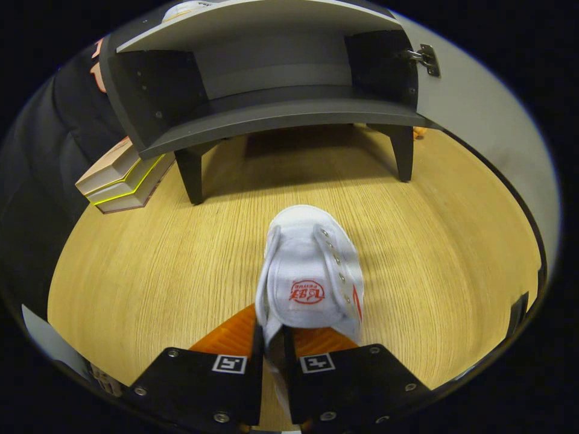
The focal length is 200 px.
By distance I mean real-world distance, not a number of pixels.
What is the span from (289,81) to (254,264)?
412 millimetres

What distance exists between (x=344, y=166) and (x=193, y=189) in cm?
23.1

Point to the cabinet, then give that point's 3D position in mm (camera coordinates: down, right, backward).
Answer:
[265, 114], at (-120, -22, -176)

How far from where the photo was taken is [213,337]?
0.086 m

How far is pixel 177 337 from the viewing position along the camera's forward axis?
133 millimetres

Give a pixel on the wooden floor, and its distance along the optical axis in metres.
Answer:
[132,271], 0.195 metres

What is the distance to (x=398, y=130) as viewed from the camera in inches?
8.01

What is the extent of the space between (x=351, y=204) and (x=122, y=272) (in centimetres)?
33.1

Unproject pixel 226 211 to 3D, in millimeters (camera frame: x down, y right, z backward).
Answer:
(-9, -84, -254)

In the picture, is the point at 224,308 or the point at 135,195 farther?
the point at 135,195

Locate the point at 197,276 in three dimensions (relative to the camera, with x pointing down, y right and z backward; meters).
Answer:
(0.072, -0.097, -0.185)

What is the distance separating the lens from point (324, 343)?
8.5 centimetres

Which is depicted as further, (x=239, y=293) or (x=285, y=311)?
(x=239, y=293)

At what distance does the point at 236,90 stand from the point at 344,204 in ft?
1.185

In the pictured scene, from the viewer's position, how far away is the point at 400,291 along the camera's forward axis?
147 mm

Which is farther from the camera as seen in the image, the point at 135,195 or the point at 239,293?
the point at 135,195

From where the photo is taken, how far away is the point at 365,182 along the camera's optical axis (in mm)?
259

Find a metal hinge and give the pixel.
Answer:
(425, 59)

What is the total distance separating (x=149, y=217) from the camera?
271mm

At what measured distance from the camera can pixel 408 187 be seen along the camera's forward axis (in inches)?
9.60
